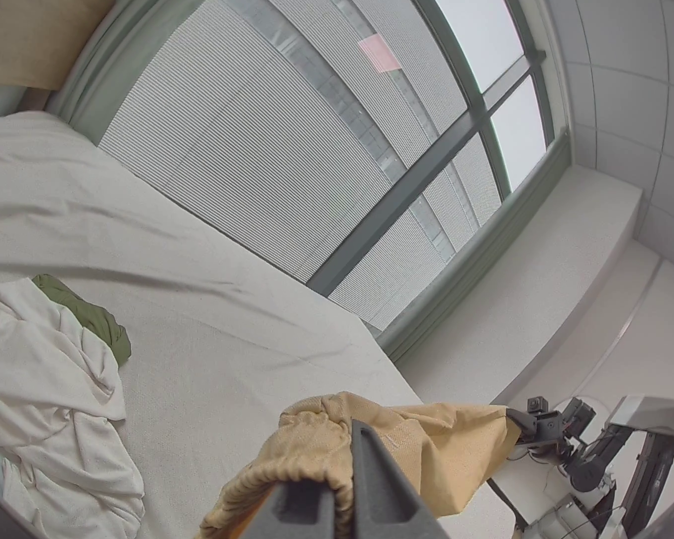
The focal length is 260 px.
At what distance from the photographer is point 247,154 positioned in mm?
1092

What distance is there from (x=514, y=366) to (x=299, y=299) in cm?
167.8

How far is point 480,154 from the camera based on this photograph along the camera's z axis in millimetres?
1636

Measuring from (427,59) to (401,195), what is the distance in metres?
0.837

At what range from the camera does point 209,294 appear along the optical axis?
59.3cm

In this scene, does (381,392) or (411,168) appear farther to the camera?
(411,168)

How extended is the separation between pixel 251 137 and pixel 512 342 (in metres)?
2.162

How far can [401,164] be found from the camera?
149.7cm

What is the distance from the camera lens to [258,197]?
1.210 metres

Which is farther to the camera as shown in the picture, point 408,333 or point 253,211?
point 408,333

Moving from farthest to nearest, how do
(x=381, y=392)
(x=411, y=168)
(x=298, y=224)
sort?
(x=411, y=168) > (x=298, y=224) > (x=381, y=392)

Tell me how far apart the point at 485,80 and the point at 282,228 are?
173.1 centimetres

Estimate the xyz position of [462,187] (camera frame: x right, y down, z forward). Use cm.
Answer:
(88.1, -58.9, 168.4)

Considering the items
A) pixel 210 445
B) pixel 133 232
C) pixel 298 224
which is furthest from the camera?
pixel 298 224

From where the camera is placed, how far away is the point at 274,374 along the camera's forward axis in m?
0.527

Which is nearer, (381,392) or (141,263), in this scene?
(141,263)

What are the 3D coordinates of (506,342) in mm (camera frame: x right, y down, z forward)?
(1308, 542, 1715)

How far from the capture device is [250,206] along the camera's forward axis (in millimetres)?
1211

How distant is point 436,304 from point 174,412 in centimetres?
190.2

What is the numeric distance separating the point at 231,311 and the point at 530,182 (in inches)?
93.48

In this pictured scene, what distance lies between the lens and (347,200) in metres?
1.452

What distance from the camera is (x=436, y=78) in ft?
4.253

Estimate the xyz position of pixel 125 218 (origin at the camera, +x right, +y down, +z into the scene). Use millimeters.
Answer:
(-537, -139, 539)
